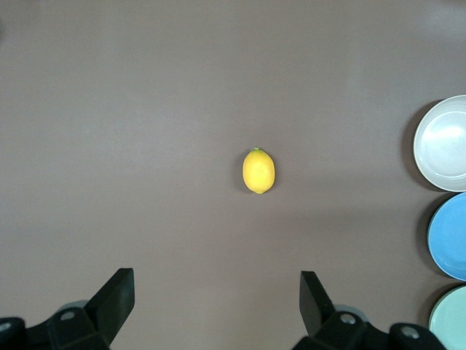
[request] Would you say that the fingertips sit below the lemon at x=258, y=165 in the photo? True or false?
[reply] True.
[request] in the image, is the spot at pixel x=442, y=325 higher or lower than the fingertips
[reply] The spot at pixel x=442, y=325 is lower in the image.
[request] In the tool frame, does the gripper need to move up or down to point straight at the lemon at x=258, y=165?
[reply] Shift up.
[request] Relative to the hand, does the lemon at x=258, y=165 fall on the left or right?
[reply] From what I can see, right.
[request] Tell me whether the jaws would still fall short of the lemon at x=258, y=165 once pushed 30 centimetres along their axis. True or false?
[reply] True
